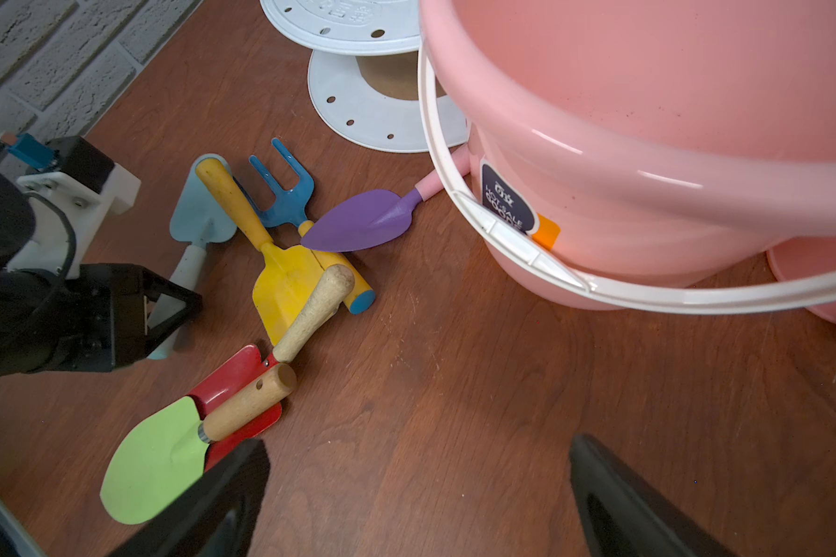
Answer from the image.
Q1. Scanning the image column by column from right to left, which do you reach first, the purple trowel at <373, 217> or the pale-blue trowel at <201, 225>?
A1. The purple trowel

Q2. In standard pixel coordinates, does the purple trowel at <373, 217> have a larger x-coordinate than the pale-blue trowel at <201, 225>?
A2. Yes

Q3. If someone looks at a mirrored copy of this photo, which side, left or right, should they search for the large pink bucket at <676, 186>?
A3. Left

